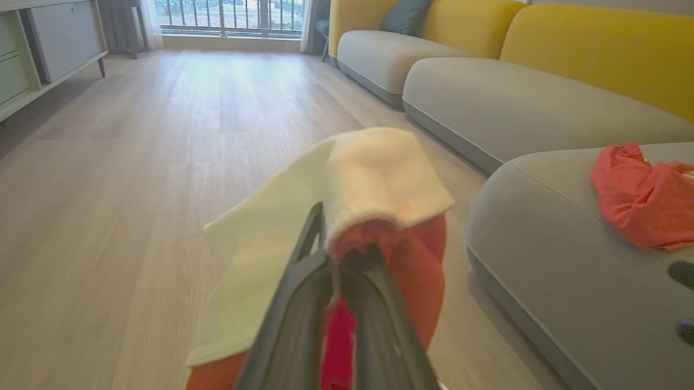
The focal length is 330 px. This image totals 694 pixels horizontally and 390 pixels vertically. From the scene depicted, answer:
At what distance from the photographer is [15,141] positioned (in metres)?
1.317

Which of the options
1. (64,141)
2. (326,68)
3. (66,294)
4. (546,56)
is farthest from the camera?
(326,68)

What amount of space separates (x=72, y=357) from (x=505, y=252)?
0.859 meters

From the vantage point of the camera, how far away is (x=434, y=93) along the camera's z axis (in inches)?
63.80

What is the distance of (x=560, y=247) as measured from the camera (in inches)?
22.08

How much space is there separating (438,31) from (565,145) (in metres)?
1.808

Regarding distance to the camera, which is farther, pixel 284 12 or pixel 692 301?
pixel 284 12

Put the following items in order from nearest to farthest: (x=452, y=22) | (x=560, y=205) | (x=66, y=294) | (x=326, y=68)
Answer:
(x=560, y=205) → (x=66, y=294) → (x=452, y=22) → (x=326, y=68)

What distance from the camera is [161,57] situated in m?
2.894

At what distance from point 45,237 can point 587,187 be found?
4.186 ft

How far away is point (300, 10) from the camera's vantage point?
151.36 inches

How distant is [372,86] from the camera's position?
2290mm

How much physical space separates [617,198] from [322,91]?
207.0 cm

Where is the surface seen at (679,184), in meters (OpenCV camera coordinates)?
(0.455, -0.013, 0.437)

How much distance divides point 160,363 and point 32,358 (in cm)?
24.1

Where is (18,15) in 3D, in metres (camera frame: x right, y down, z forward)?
(-1.310, -0.713, 1.202)

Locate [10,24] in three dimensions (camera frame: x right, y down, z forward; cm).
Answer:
(-129.8, -65.3, 116.4)

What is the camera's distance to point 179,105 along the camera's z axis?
1.837 meters

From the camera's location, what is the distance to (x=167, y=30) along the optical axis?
3370mm

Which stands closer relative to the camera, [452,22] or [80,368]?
[80,368]

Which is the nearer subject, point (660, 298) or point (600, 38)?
point (660, 298)

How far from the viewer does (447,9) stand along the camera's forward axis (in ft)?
7.670

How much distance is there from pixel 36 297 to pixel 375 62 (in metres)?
2.042
